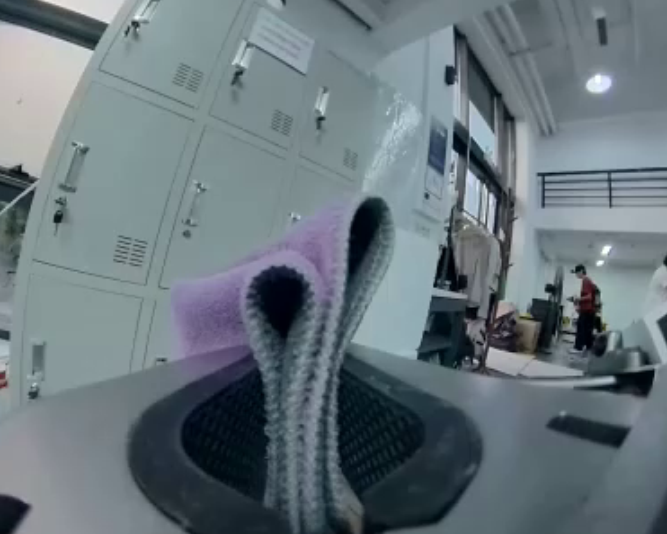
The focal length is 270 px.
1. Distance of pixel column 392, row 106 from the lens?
43.1 inches
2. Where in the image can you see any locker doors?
column 133, row 177
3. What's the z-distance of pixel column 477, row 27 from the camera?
116.7 inches
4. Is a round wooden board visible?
nope
